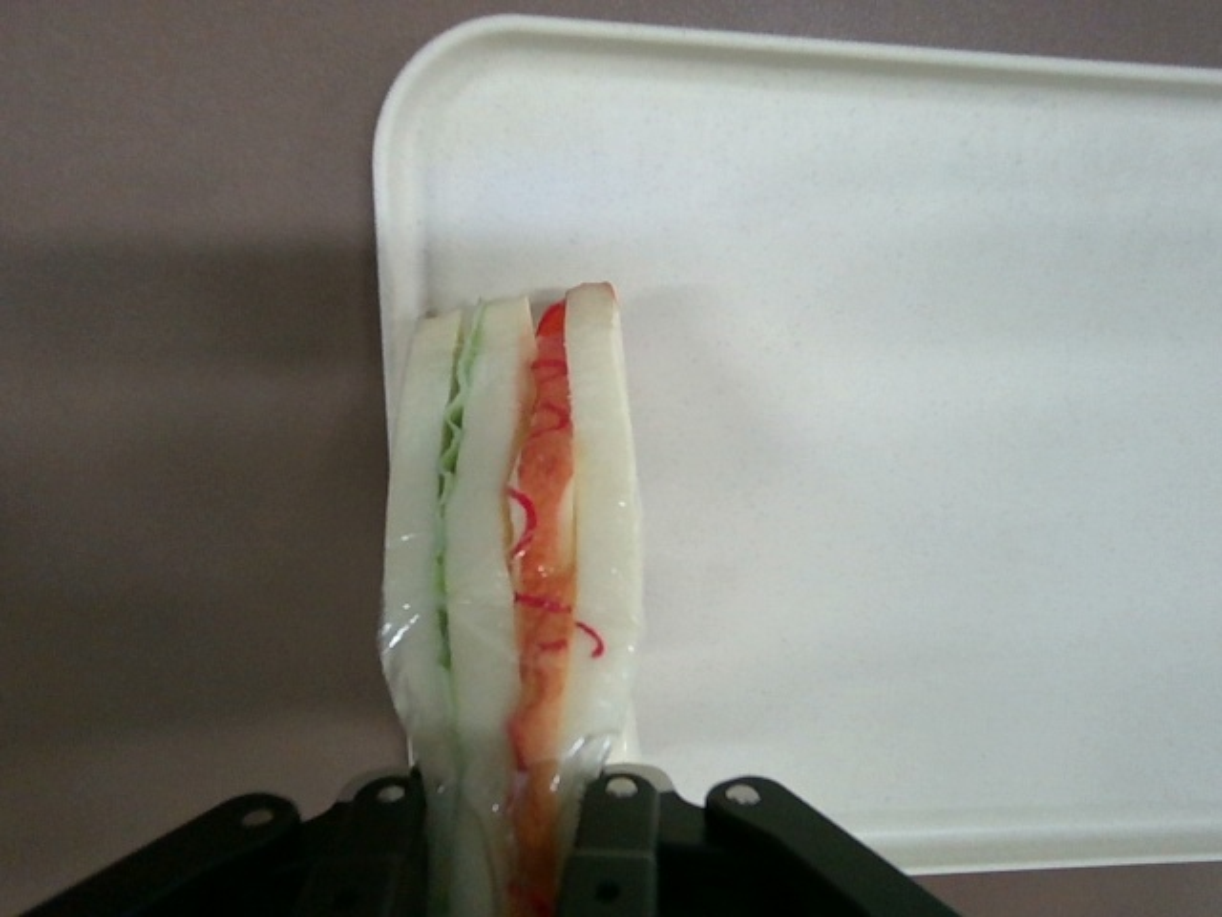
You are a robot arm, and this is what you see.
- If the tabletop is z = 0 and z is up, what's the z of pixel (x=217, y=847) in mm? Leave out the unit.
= 133
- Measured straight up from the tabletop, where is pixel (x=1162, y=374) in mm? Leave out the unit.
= 0
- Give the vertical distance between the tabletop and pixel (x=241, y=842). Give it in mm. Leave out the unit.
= 132
